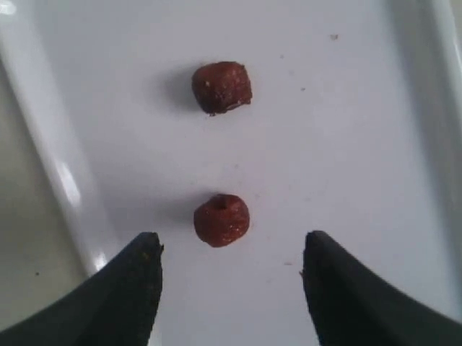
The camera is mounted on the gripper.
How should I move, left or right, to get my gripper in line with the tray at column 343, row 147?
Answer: Right
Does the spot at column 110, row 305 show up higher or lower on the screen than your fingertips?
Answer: Lower
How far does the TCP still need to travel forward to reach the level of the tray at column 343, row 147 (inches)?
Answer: 2.0 inches
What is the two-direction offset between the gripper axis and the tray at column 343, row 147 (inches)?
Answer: 2.0 inches to the right, 0.9 inches up
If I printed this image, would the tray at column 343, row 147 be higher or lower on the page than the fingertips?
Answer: Higher
